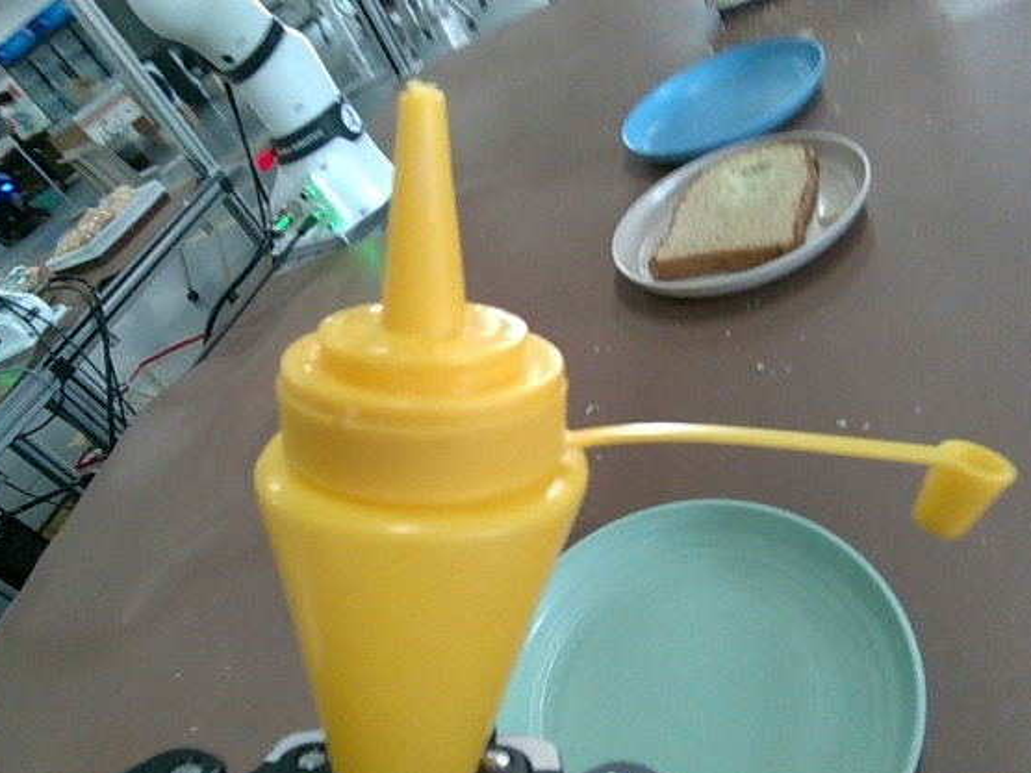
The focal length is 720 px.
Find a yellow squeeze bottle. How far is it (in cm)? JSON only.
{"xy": [420, 481], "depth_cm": 8.4}
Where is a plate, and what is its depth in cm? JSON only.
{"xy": [844, 167], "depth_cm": 54.5}
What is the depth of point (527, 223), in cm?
77.6
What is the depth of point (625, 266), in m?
0.579
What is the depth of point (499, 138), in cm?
100.3
